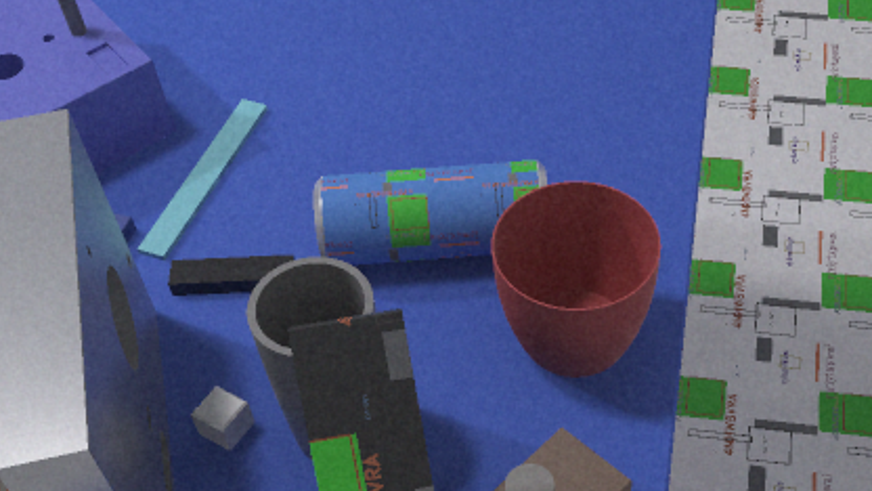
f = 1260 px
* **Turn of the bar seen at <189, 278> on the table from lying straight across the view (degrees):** 0
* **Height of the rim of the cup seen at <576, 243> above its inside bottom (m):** 0.077
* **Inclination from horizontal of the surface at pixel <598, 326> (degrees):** 87
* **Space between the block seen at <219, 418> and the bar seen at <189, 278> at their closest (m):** 0.081
